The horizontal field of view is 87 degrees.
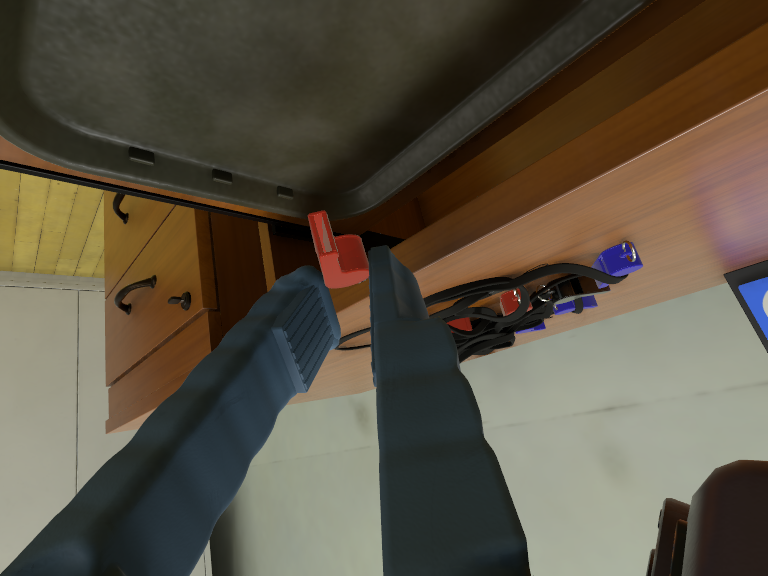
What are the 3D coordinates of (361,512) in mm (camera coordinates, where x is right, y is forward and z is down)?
(-69, 1232, 686)

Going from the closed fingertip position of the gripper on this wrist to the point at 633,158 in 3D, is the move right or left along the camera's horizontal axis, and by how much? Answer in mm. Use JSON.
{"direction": "right", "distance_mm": 102}

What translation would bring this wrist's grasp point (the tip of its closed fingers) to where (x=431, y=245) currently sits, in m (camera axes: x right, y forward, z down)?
(0.031, 0.028, -0.021)

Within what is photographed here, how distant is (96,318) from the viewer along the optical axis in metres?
1.686

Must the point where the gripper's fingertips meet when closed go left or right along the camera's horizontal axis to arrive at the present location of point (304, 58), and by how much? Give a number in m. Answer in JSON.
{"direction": "left", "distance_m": 0.038}

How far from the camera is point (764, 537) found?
41 millimetres

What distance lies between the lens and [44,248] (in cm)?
145.7

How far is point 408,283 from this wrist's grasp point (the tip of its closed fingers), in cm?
3.2

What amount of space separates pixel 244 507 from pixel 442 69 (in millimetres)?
2023

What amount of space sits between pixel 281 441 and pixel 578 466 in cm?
116.0

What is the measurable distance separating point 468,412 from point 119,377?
0.708 metres

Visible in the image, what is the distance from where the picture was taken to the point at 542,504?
2.720 feet

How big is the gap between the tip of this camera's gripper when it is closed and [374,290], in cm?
4.8

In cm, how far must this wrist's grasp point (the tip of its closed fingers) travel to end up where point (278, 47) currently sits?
13.0

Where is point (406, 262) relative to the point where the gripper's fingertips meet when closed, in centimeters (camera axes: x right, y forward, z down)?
(1.8, 4.0, -1.2)

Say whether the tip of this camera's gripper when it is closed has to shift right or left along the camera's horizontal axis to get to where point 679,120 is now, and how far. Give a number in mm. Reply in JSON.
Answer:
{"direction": "right", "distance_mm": 112}

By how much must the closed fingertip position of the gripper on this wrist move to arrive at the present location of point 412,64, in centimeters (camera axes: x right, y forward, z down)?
(2.1, 4.1, -12.7)

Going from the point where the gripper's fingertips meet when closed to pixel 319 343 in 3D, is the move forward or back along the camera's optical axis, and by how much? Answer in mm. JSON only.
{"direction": "back", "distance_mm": 27}

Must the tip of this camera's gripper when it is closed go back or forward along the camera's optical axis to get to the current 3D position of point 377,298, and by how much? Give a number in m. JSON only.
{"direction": "back", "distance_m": 0.054}

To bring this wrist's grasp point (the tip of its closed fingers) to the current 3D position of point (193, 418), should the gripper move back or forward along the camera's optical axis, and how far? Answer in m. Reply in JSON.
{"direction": "back", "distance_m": 0.087}
